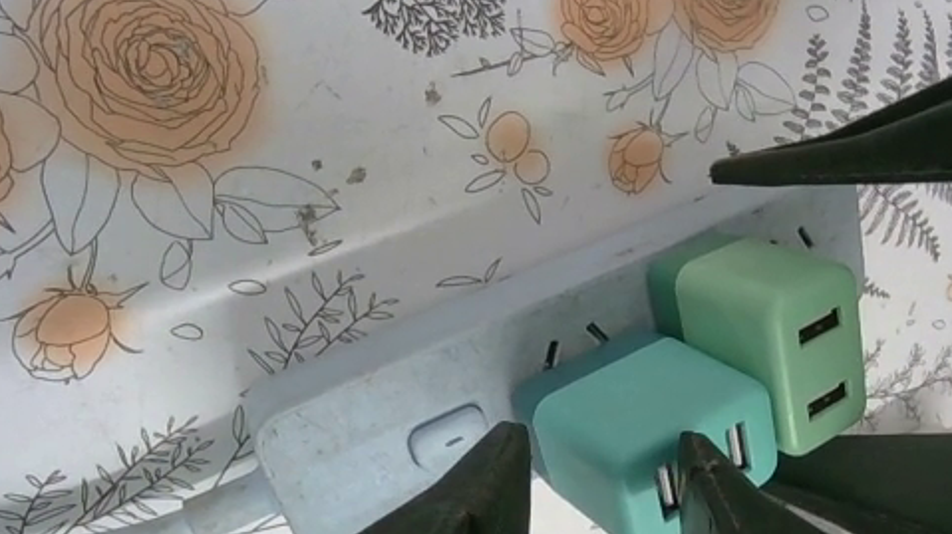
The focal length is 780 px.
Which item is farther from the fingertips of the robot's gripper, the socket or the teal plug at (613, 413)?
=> the socket
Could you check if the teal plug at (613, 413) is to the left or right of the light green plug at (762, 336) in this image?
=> left
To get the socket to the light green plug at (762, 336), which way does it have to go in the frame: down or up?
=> up
